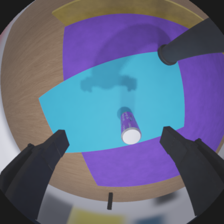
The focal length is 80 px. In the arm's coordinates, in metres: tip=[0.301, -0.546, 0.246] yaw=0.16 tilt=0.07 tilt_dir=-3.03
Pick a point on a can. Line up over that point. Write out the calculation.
Can: at (129, 129)
Going straight down, the gripper lands at: (117, 100)
Error right in the image ≈ 0.030 m
Error up in the image ≈ -0.046 m
Image right, in the arm's axes = (cos(yaw), sin(yaw)) = (cos(0.16), sin(0.16)) = (0.987, 0.159)
Image up, in the arm's axes = (-sin(yaw), cos(yaw)) = (-0.159, 0.987)
Move = error right * image right + error up * image up = 0.030 * (0.987, 0.159) + (-0.046) * (-0.159, 0.987) = (0.037, -0.041) m
Goal = tip + move = (0.301, -0.546) + (0.037, -0.041) = (0.338, -0.587) m
Length of the move = sqrt(0.037^2 + (-0.041)^2) = 0.055 m
Lined up already (within 0.02 m)? 0.055 >= 0.02, so no
